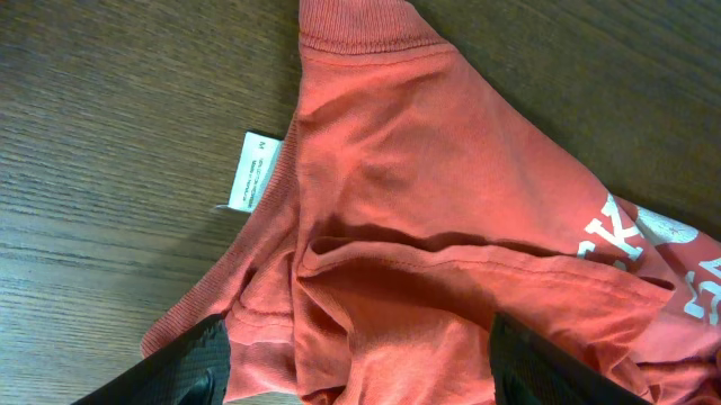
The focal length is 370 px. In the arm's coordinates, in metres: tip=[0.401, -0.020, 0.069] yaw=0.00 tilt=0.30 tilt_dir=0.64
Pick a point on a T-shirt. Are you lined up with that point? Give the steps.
T-shirt: pixel (434, 223)
Spot straight below the gripper: (325, 247)
Offset right in the image ≈ 0.050 m
Offset up in the image ≈ 0.004 m
Image right, in the arm's axes = (cos(yaw), sin(yaw)) = (cos(0.00), sin(0.00)) = (1.000, 0.000)
Image up, in the arm's axes = (-sin(yaw), cos(yaw)) = (0.000, 1.000)
Move = offset right · image right + offset up · image up = 0.050 · (1.000, 0.000) + 0.004 · (0.000, 1.000) = (0.050, 0.004) m
Target = tip + move = (0.401, -0.020) + (0.050, 0.004) = (0.451, -0.016) m
Distance to move = √(0.050² + 0.004²) = 0.050 m
Lined up (within 0.02 m)? 0.050 ≥ 0.02, so no
